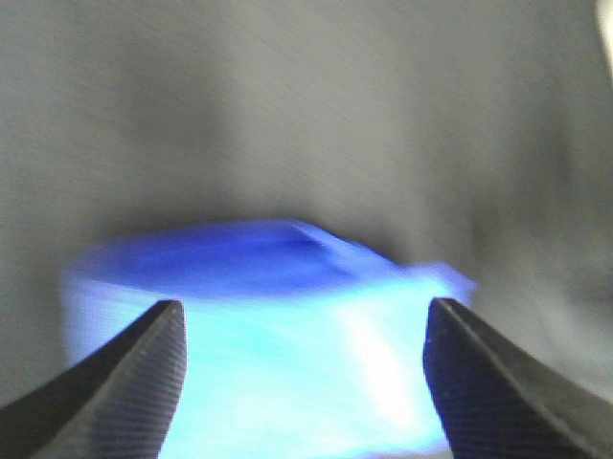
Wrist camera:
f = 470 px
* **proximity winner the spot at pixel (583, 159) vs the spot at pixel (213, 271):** The spot at pixel (213, 271).
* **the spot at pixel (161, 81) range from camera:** 239 millimeters.
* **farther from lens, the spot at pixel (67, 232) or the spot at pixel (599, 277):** The spot at pixel (599, 277).
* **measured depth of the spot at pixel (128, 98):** 233 millimeters.
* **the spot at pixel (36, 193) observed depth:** 217 millimeters.
